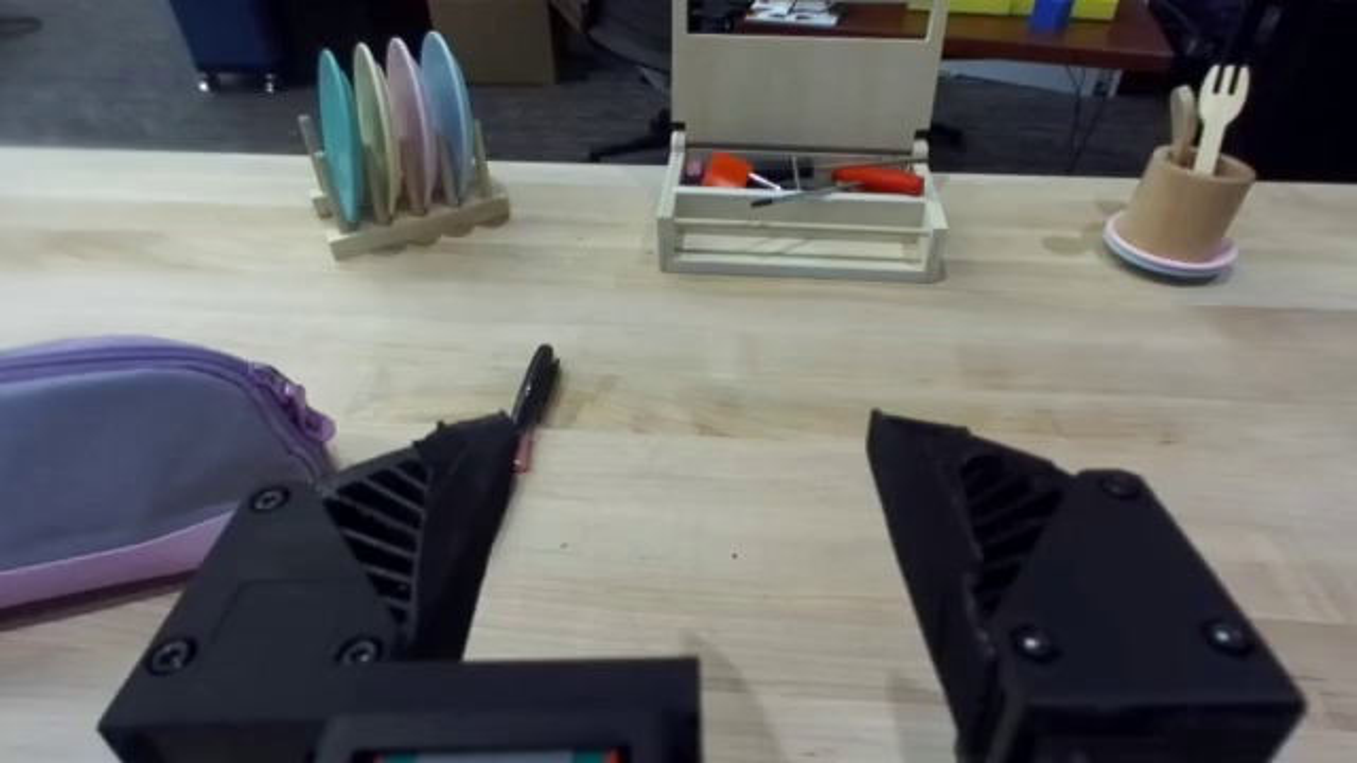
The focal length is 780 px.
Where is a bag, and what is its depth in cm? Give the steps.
Position in the image: (128, 458)
Opposite edges: (167, 340), (167, 577)
Size in pixels = 577 - 340 = 237 px
Real size ≈ 10.2 cm
Distance = focal length × real size / size in pixels = 780 × 10.2 / 237 = 33.6 cm
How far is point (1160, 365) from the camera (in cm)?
44.4
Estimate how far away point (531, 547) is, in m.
0.349
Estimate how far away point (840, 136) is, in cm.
55.6
